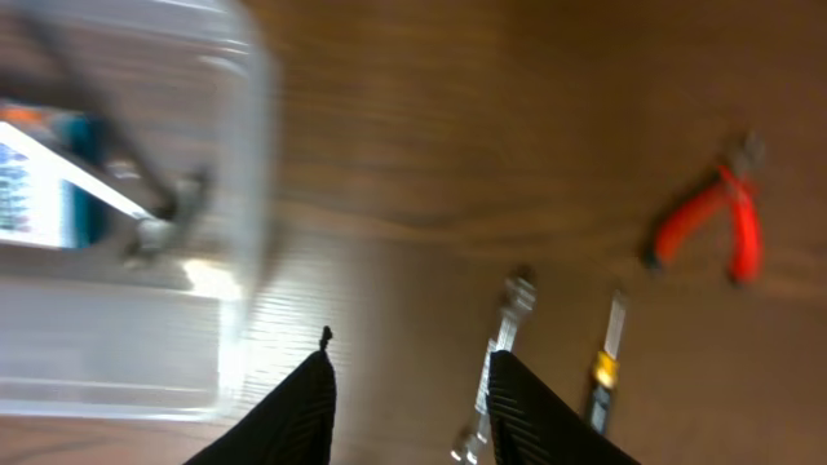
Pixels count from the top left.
Suppose the image is cut in two down the middle and only the right piece is saved. Is the screwdriver at (604, 375) in the saved piece?

yes

If one arm comes in from the left edge of the photo and another from the right, which arm is nearer to the screwdriver at (604, 375), right or left?

right

